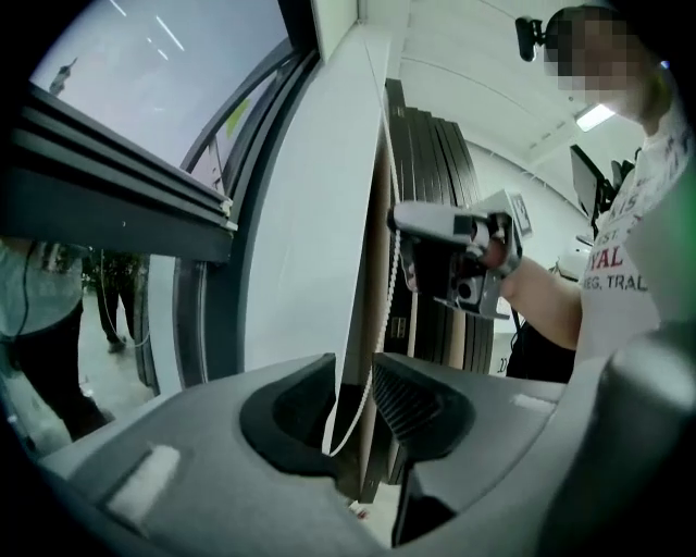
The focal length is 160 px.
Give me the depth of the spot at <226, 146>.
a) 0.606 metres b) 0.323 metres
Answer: b) 0.323 metres
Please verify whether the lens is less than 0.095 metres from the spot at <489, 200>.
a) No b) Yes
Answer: a) No
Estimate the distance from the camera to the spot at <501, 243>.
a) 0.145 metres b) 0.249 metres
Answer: a) 0.145 metres
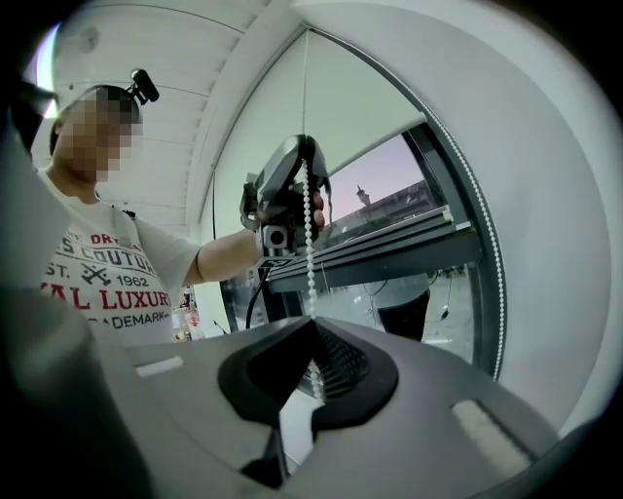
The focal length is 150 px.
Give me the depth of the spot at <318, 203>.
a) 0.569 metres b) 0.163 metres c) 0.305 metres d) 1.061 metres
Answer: b) 0.163 metres
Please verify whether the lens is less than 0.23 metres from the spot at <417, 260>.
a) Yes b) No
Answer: b) No
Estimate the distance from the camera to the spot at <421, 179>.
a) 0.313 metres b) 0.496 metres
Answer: a) 0.313 metres
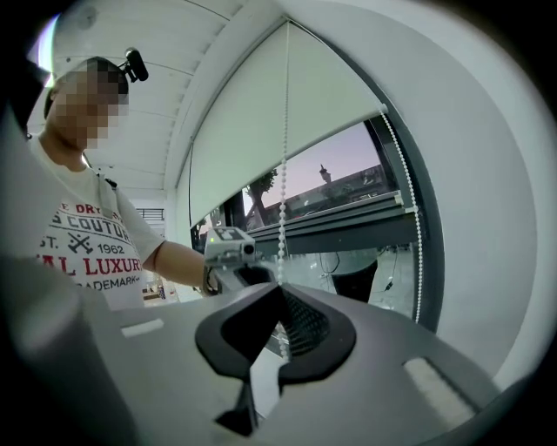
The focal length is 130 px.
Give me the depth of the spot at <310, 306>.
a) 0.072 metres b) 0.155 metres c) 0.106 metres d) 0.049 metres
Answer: a) 0.072 metres
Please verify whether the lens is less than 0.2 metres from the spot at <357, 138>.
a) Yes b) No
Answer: b) No
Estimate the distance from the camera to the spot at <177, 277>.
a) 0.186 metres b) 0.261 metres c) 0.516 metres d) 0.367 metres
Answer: b) 0.261 metres
